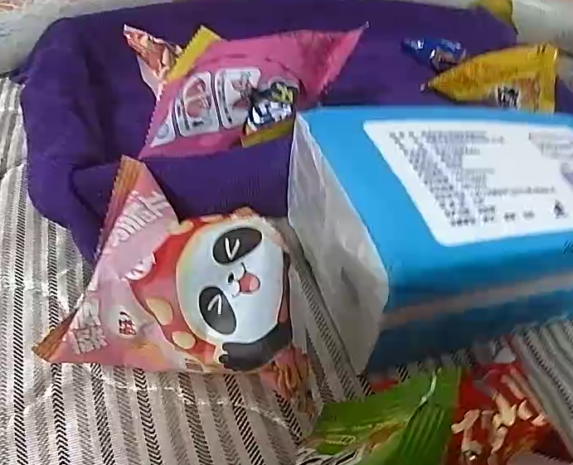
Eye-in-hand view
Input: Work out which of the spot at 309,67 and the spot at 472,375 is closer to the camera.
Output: The spot at 472,375.
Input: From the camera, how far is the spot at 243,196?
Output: 21.2 cm.
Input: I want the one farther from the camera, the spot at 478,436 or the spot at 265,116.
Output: The spot at 265,116.
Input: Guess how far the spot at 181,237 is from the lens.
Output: 15.0 cm.
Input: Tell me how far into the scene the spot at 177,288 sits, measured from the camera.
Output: 14.7 cm.
